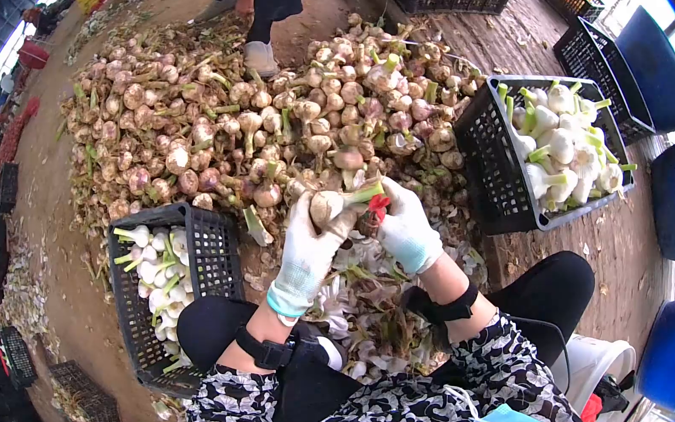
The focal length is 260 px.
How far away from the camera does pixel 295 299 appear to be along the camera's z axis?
268 millimetres

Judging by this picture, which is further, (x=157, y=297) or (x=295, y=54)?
(x=295, y=54)

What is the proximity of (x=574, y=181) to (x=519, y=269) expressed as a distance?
0.307 meters

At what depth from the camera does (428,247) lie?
0.886 ft

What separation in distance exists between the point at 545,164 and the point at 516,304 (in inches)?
10.26

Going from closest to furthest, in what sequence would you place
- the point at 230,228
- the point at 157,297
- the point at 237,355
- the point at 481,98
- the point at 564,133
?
the point at 237,355, the point at 564,133, the point at 481,98, the point at 157,297, the point at 230,228

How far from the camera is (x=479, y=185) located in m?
0.559

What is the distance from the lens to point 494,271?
1.865 ft

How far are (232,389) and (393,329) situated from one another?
1.439 feet

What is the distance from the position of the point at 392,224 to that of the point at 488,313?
0.167 meters

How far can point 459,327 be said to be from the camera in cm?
27.1

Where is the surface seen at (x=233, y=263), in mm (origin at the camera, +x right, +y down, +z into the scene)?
(-272, 136, 637)

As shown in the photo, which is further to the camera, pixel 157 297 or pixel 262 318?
pixel 157 297

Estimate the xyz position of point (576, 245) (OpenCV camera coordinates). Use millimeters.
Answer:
(690, 93, 507)

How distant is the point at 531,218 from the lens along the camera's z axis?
0.364 m

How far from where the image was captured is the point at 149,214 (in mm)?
482

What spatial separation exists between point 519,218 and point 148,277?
0.821 metres

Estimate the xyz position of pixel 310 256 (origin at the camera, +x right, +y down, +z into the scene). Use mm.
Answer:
(-28, 48, 271)

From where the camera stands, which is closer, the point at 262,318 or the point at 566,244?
the point at 262,318

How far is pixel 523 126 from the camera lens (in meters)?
0.416

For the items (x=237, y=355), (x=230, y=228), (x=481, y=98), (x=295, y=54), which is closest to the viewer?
(x=237, y=355)

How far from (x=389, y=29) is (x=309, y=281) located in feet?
2.847

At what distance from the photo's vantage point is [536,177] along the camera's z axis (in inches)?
13.93
